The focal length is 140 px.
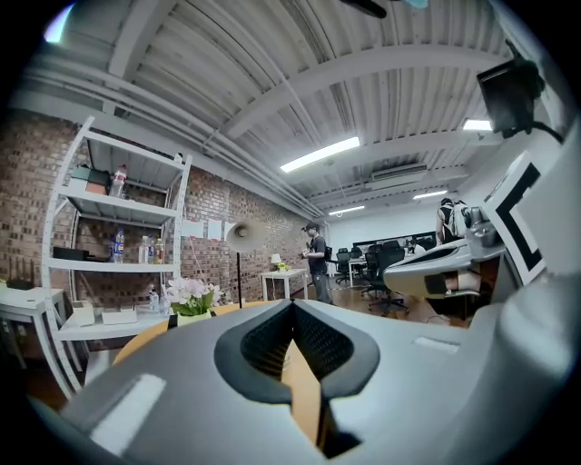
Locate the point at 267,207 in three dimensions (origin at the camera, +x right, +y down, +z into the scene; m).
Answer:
(-0.469, -0.525, 2.929)

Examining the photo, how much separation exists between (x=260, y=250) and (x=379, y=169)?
337.4 cm

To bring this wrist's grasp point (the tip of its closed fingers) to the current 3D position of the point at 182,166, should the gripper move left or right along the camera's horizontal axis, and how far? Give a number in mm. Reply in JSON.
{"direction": "left", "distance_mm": 914}

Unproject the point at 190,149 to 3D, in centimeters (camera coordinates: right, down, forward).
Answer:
(-139.7, -116.7, 151.2)

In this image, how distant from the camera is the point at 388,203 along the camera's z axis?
13.438ft

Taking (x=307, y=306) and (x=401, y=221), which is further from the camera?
(x=401, y=221)

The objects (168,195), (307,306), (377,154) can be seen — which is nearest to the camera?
(307,306)

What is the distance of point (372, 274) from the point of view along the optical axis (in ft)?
7.29

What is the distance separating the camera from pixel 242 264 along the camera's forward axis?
2.11 meters

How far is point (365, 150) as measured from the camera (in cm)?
210.0

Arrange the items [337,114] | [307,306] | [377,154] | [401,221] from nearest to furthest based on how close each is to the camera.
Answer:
[307,306] → [337,114] → [377,154] → [401,221]

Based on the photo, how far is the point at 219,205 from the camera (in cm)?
189.4

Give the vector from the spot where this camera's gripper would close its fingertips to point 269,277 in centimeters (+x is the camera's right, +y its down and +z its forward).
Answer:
(-35.7, 76.4, 223.0)

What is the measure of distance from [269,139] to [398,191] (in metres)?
4.38

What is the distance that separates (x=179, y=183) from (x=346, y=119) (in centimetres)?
249.2

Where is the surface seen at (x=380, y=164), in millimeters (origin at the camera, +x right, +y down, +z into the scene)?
(2150, -1563, 2653)

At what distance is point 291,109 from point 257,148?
929 mm

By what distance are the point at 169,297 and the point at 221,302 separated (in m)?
1.68

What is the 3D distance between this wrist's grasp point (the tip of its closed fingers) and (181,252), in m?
1.77

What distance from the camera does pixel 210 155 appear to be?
1.80 m

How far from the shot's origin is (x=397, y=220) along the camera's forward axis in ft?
13.08

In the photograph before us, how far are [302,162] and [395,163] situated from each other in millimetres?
2520

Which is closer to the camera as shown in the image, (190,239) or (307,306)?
(307,306)

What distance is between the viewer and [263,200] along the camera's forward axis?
2.85m

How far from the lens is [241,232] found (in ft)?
1.59

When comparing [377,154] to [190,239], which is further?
[377,154]

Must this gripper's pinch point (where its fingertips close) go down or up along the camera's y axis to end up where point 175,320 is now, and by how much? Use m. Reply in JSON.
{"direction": "down", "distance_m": 0.294}
